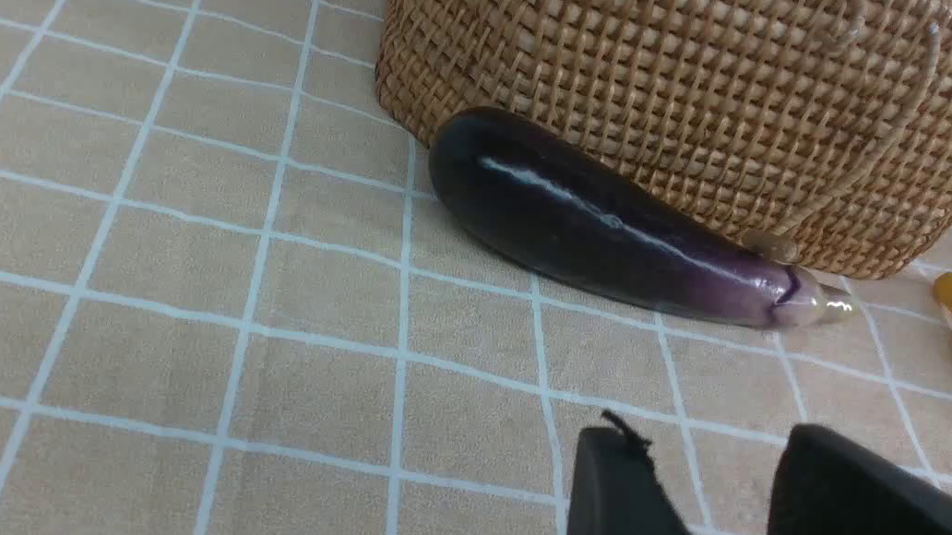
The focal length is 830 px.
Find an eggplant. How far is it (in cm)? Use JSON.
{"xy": [541, 202], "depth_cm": 27.7}
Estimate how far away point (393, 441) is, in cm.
23.9
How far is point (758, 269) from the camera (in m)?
0.30
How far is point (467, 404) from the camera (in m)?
0.26
